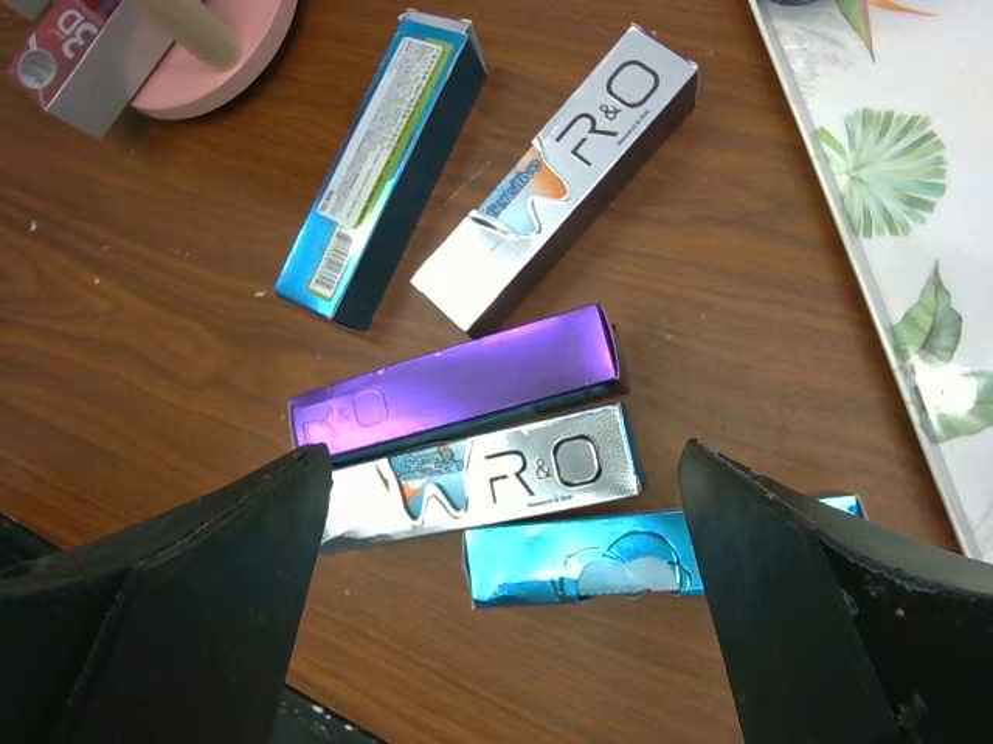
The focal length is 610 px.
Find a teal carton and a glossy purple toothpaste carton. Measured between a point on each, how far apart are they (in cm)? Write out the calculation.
Teal carton: at (370, 202), depth ~ 35.9 cm
Glossy purple toothpaste carton: at (515, 372), depth ~ 31.5 cm
Difference across the image ~ 13.2 cm
Depth difference = 35.9 - 31.5 = 4.4 cm
Total distance = sqrt(difference across the image**2 + depth difference**2) = sqrt(13.2**2 + 4.4**2) = 13.9 cm
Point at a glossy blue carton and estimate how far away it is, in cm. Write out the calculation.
Location: (556, 561)
Edge pixels: (580, 518), (585, 598)
Size in the image = sqrt((585 - 580)**2 + (598 - 518)**2) = 80 px
Real size ~ 3.9 cm
Depth = focal length * real size / size in the image = 610 * 3.9 / 80 = 29.7 cm
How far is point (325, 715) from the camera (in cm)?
37.4
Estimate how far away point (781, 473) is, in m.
0.319
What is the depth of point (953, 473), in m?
0.294
